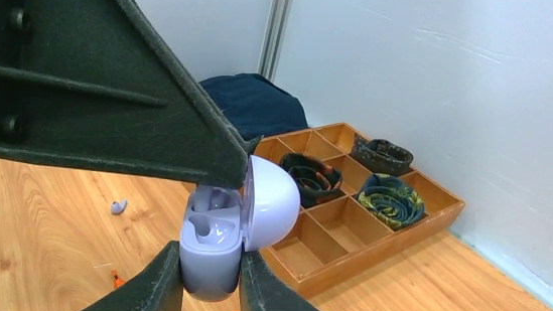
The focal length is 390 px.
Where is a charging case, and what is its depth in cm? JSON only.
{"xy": [226, 223], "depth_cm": 13.3}
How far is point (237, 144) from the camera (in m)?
0.130
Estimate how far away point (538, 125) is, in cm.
50.3
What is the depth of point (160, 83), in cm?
12.1
